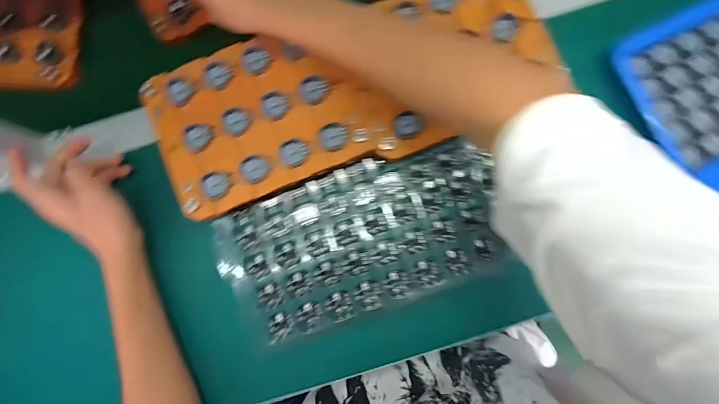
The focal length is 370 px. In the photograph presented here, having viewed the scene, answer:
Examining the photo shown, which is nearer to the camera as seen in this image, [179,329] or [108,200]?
[108,200]

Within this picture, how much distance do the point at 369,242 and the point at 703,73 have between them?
38.1 cm

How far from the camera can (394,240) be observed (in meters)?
0.38

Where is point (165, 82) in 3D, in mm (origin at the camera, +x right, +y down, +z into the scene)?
(-189, -116, 349)

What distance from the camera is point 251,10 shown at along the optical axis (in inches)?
13.35

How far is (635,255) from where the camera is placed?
0.17 m

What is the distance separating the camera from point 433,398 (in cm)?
35.5

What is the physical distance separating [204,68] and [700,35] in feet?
1.67

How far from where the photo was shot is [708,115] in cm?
39.7

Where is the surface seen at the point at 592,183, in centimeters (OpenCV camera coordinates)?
(11.0, -0.9, 18.2)

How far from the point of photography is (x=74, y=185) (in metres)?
0.32

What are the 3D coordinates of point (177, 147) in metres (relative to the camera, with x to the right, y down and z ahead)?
(-0.177, -0.053, 0.347)

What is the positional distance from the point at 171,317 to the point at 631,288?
15.35 inches

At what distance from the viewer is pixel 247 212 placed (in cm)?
36.0

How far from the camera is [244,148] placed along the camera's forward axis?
13.73 inches

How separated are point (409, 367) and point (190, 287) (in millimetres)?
265

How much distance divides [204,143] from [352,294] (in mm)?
206

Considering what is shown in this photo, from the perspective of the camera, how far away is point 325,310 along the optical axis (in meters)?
0.37

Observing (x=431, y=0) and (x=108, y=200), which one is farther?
(x=431, y=0)

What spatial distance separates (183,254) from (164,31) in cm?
24.8
